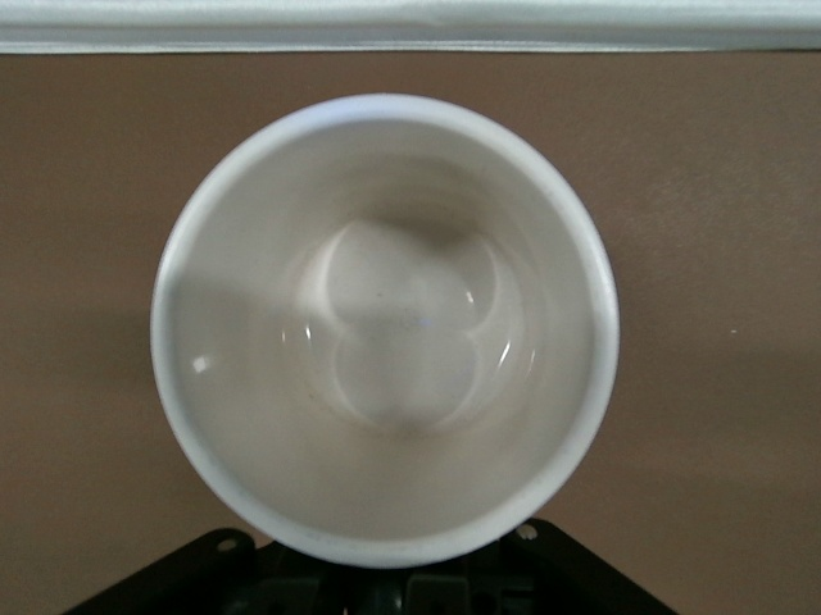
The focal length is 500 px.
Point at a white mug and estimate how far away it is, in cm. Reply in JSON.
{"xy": [386, 310], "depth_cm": 18.6}
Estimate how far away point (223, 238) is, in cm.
11.3
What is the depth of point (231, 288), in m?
0.126
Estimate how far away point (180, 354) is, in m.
0.104
